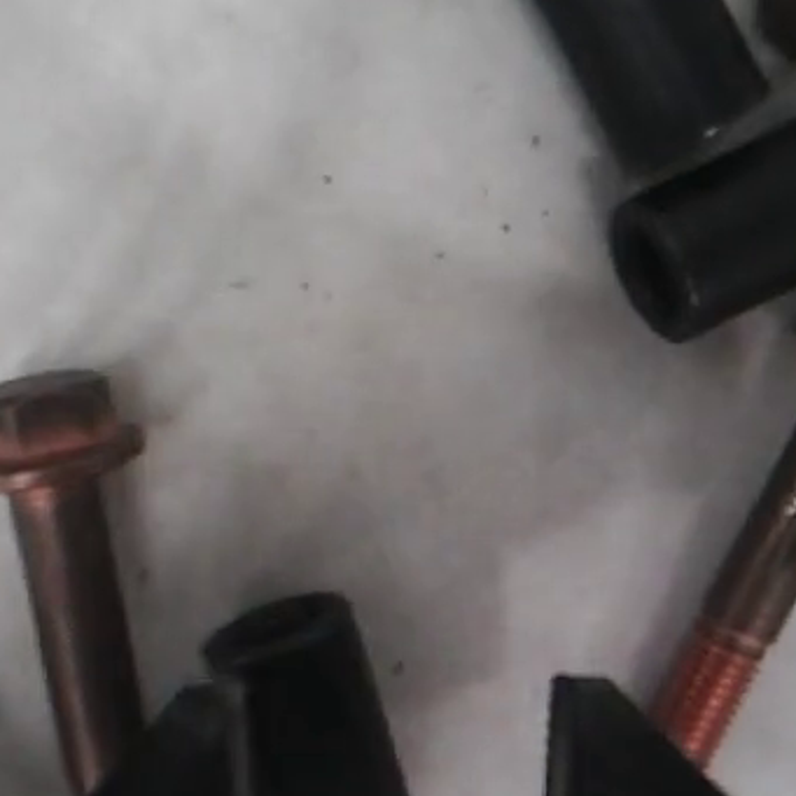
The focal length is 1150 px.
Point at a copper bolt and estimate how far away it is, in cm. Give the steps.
Location: (47, 435)
Edges: (15, 381), (137, 687)
Apparent span = √((137 − 15)² + (687 − 381)²) = 329 px
True span ≈ 3.6 cm
Depth = focal length × true span ÷ apparent span = 1150 × 3.6 ÷ 329 = 12.6 cm
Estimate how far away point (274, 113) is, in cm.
13.0
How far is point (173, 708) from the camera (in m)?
0.107
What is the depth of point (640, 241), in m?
0.129
